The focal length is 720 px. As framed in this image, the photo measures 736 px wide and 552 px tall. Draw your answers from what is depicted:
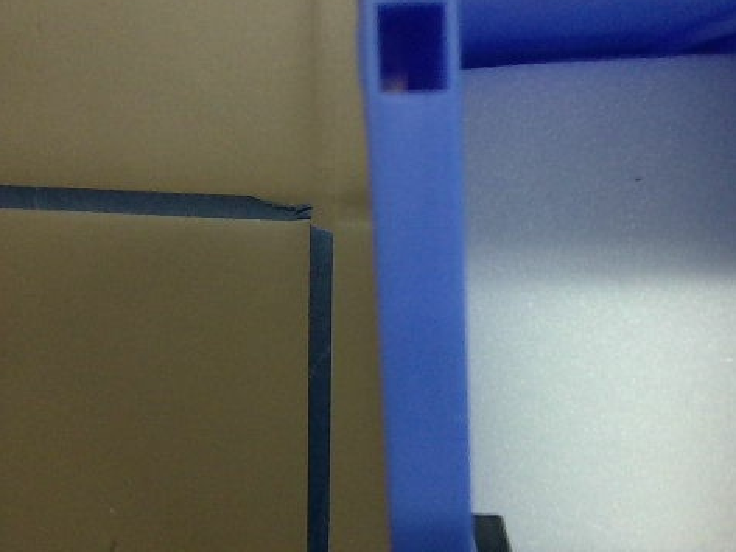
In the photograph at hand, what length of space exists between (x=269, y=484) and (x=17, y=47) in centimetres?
21.7

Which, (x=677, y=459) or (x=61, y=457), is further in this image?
(x=61, y=457)

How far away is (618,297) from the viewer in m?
0.27

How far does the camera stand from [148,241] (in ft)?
1.05

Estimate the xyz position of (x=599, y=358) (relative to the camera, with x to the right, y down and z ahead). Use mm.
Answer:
(89, 32, 272)

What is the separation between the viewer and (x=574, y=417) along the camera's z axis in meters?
0.28

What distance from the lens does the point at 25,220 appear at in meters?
0.32

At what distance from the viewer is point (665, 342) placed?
27.1cm

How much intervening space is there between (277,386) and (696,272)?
18.2 cm

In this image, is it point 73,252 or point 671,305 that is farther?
point 73,252

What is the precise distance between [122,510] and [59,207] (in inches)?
5.56

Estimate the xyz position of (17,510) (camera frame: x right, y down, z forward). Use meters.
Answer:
(-0.162, 0.109, 0.338)

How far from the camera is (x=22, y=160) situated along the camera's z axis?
0.32m

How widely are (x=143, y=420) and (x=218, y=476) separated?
0.139 ft

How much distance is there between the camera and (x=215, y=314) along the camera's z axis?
0.32m

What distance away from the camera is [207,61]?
308 mm

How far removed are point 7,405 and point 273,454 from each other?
122mm

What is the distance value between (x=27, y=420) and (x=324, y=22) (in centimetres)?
22.0

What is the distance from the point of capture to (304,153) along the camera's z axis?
31.2cm

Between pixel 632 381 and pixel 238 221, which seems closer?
pixel 632 381

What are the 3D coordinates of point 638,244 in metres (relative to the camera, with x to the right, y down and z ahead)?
(0.102, -0.012, 0.267)
